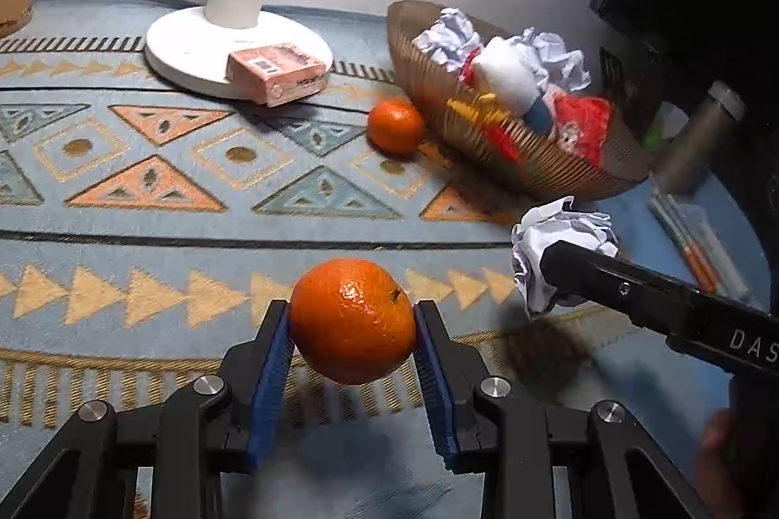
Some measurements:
nearer the camera, the pink carton at (273, 74) or the orange at (352, 321): orange
the orange at (352, 321) est. width (millimeters): 34
